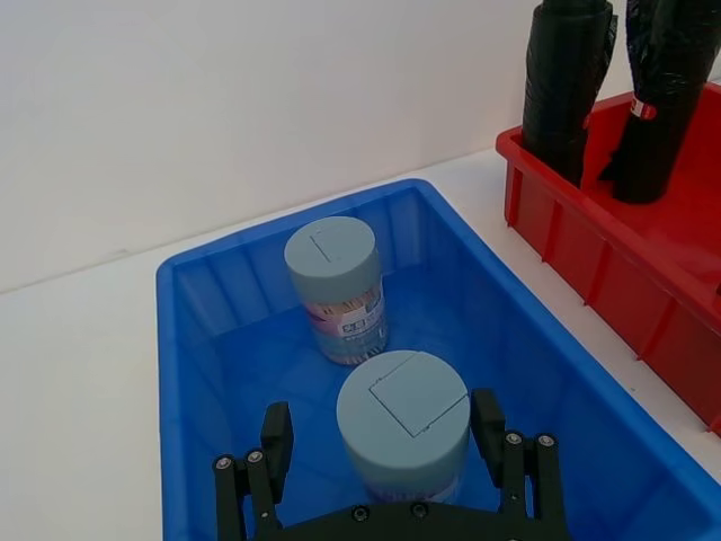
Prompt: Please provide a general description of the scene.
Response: A blue bin holding two lidded cylindrical containers rests on a white surface beside a pale wall. A red bin with two dark, wrapped cylindrical objects stands to the right. Black gripper fingers are positioned around the nearer container.

Prompt: Kindly provide the distance between the point at (445, 228) and the blue box seen at (208, 339). Report lengths in meters. Number only.
Response: 0.161

Prompt: How far off is the point at (510, 467) from whoever took this picture, in meters? Number only.
Response: 0.145

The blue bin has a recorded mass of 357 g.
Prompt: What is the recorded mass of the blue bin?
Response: 357 g.

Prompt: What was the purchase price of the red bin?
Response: The photo cannot show that.

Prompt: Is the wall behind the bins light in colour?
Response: Yes, the wall is light in colour.

